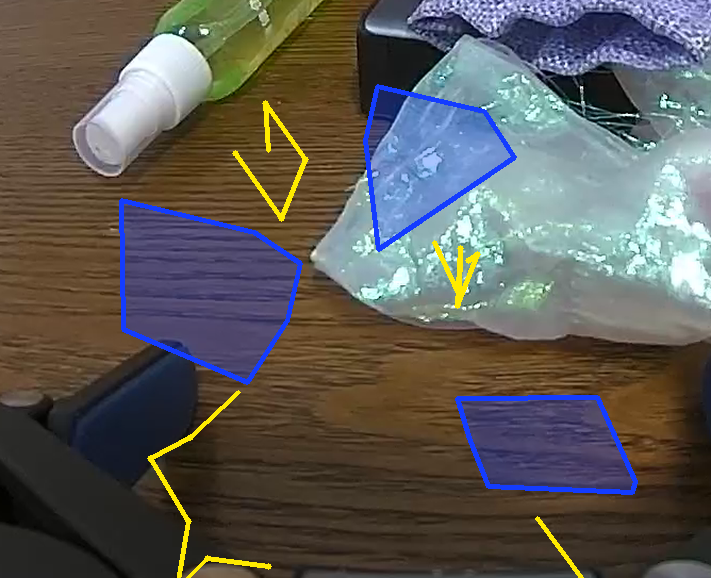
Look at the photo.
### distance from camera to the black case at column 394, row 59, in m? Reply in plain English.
I'd estimate 0.204 m.

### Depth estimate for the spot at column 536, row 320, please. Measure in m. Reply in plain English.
I'd estimate 0.149 m.

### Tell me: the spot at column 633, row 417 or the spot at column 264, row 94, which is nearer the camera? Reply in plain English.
the spot at column 633, row 417

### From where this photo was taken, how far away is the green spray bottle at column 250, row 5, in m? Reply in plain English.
I'd estimate 0.223 m.

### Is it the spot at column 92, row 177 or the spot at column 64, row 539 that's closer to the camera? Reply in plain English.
The spot at column 64, row 539 sits closer.

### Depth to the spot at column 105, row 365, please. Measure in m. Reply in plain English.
Somewhere near 0.170 m.

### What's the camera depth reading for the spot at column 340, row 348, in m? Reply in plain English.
The camera is 0.170 m from the spot at column 340, row 348.

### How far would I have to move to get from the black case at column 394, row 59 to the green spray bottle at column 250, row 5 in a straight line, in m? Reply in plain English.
~0.051 m

